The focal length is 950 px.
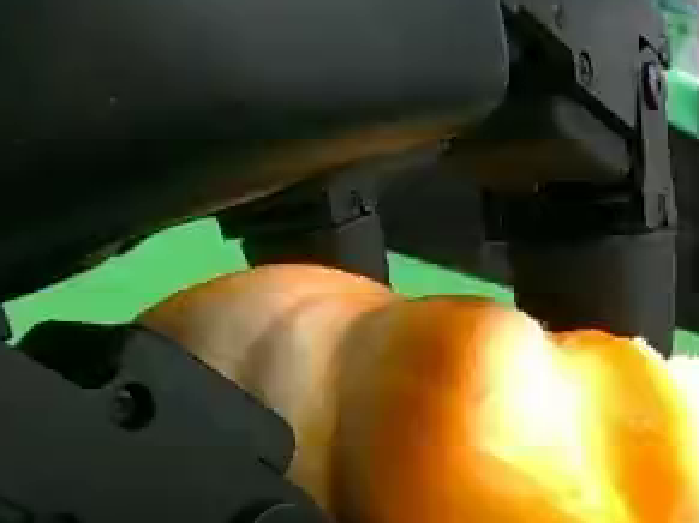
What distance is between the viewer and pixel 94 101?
0.066m

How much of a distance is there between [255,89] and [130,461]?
3.6 cm

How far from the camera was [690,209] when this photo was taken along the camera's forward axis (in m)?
0.948

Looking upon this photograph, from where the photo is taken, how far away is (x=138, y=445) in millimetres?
87

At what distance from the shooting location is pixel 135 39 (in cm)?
6.8

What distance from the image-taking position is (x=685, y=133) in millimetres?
920

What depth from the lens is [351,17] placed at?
0.080 m

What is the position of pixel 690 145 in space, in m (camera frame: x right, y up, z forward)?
(0.339, 0.119, 0.923)

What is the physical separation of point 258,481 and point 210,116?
0.133 ft

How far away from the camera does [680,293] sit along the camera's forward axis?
98.5cm

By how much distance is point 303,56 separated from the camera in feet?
0.249

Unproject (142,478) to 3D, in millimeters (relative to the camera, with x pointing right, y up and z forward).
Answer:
(-18, -20, 88)

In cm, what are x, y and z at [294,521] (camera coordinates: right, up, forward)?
(-0.6, -2.6, 9.6)

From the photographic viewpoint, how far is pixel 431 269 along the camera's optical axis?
515mm

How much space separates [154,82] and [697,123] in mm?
927
